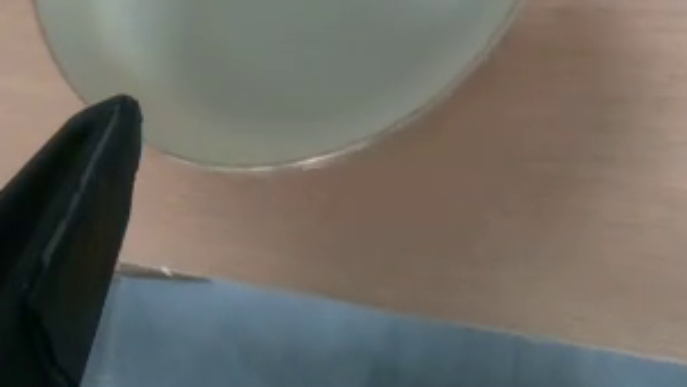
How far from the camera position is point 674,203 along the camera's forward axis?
18.1cm

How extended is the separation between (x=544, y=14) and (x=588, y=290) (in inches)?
2.95

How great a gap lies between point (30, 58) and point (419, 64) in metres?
0.124

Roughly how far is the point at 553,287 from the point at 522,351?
2.470 ft

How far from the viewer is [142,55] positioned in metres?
0.224

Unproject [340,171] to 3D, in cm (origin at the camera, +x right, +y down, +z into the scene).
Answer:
(0.0, -0.6, 20.4)

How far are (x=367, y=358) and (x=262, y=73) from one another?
77.8cm

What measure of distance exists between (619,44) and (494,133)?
0.041 metres

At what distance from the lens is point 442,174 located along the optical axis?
19.7cm

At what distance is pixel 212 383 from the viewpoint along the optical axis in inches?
39.63

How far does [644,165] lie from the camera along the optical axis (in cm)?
18.5

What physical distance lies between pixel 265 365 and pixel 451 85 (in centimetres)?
84.4

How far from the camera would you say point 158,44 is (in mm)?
224

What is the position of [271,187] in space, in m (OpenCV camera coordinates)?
(-0.019, -0.002, 0.207)

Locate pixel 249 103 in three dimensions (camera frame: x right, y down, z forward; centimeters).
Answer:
(-2.6, -2.6, 21.2)

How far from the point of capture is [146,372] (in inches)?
40.67

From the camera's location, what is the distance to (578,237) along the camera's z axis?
0.609ft

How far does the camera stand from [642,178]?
0.184 meters
